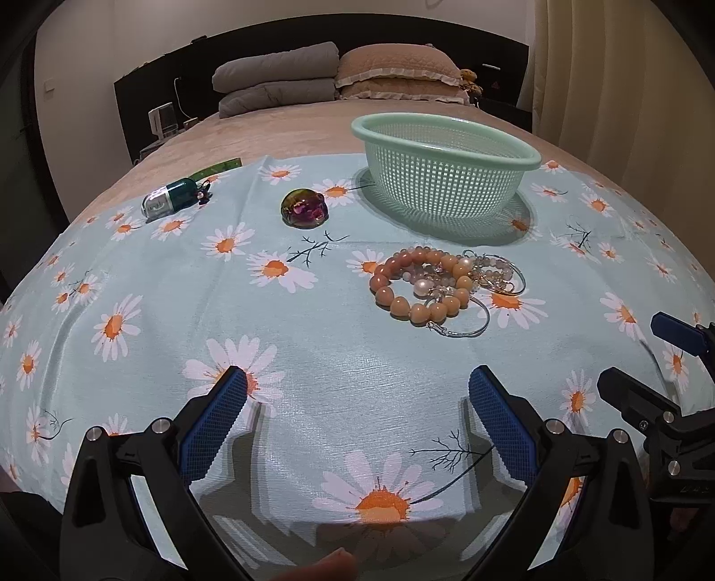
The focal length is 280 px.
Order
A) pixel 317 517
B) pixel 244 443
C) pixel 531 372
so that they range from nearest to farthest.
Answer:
pixel 317 517 < pixel 244 443 < pixel 531 372

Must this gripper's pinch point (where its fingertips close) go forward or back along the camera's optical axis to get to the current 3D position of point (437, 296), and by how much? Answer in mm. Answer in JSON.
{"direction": "forward", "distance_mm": 47}

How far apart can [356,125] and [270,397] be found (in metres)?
0.248

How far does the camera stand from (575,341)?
14.3 centimetres

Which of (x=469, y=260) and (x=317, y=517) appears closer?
(x=317, y=517)

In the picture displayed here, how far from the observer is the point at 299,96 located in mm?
1051

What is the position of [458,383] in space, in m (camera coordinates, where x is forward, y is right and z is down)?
(0.133, 0.054, 0.049)

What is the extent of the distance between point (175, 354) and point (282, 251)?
117mm

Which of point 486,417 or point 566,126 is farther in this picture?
point 566,126

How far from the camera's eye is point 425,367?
0.465 ft

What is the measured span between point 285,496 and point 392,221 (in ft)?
0.748

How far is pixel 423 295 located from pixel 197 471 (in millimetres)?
161

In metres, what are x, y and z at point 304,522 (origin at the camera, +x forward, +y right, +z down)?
(0.087, -0.023, 0.101)

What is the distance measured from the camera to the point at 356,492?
0.098 metres

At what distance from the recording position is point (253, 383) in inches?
5.29

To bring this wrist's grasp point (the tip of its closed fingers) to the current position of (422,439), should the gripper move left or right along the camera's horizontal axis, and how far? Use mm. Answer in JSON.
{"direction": "right", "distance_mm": 31}

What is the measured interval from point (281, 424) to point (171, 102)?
6.155ft

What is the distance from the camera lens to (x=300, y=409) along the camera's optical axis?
0.126 metres

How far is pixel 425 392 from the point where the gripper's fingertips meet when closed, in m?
0.039

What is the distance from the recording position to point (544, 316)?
162mm

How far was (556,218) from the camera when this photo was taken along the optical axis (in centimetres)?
26.3

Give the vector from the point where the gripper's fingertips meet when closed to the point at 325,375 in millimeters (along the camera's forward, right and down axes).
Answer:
(9, -16, 9)

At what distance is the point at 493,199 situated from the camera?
0.725 feet

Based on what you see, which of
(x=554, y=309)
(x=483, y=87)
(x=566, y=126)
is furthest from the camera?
(x=483, y=87)

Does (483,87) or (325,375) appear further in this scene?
(483,87)

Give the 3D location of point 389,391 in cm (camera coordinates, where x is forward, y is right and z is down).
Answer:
(13.3, 1.7, 5.1)

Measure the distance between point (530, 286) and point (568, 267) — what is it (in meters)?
0.066
